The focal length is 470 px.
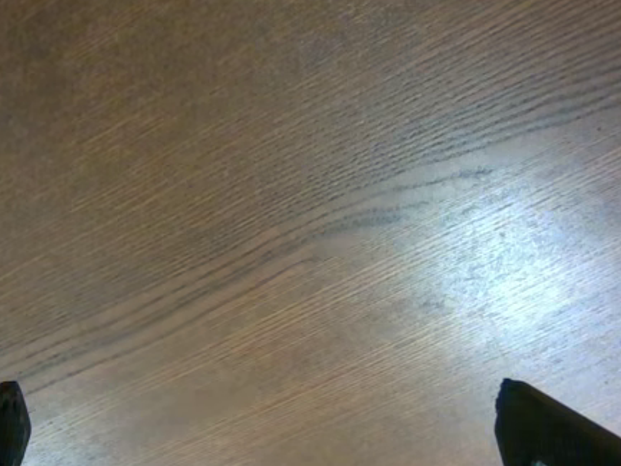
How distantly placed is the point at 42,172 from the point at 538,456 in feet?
0.690

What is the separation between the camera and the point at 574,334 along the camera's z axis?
11.47 inches

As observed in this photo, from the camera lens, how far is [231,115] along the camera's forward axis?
0.686 ft

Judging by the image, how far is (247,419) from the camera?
0.272 m

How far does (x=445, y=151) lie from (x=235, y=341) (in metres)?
0.146

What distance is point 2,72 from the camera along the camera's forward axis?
0.183 metres

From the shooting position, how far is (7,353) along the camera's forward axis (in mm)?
229

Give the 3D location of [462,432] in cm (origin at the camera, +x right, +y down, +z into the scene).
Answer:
(9.5, 12.6, 30.5)

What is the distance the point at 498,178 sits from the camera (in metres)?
0.246

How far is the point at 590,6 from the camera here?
224 mm

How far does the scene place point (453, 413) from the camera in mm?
298

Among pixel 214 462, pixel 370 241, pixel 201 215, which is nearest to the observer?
pixel 201 215

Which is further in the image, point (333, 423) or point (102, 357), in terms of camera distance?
point (333, 423)

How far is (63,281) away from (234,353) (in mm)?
98

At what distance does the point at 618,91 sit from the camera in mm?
241

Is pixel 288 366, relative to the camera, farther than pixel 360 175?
Yes

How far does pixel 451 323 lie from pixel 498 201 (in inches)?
2.85

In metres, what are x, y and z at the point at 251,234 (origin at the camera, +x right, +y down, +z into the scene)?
(-0.030, 0.001, 0.231)

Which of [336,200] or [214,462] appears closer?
[336,200]

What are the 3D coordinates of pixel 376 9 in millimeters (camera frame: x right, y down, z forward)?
(28, -96, 206)

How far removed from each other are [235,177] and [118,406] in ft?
0.491

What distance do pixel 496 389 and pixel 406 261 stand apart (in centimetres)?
11.0

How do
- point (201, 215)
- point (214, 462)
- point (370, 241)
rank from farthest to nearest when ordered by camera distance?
point (214, 462), point (370, 241), point (201, 215)
